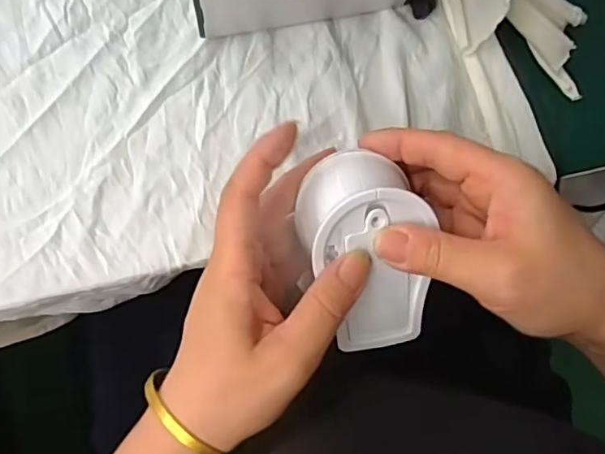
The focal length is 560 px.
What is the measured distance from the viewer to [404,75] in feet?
1.113

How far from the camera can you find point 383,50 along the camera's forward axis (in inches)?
13.35

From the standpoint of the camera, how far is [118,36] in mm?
323

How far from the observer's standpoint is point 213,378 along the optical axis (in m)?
0.248

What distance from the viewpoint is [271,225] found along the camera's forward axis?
0.953ft

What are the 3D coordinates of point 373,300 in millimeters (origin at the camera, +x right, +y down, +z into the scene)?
(35, 37, 280)

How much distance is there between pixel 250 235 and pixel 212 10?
0.149 metres

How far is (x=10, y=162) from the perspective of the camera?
1.033ft

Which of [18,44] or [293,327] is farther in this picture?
[18,44]

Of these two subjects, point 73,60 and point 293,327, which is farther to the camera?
point 73,60

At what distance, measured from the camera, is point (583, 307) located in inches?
9.60

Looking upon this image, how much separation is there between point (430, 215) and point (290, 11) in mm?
157

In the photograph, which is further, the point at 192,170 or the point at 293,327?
the point at 192,170

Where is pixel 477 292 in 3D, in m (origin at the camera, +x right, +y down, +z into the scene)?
(0.078, 0.029, 0.249)

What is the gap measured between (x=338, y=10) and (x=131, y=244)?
7.32 inches

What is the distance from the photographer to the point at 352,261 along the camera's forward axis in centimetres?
26.2

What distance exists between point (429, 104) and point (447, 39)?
4.2 centimetres

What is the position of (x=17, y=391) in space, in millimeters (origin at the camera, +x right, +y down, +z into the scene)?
(-478, 276, 940)

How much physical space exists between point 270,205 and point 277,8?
126 millimetres

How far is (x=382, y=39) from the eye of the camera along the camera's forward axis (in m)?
0.340

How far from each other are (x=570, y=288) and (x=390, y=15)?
0.194m
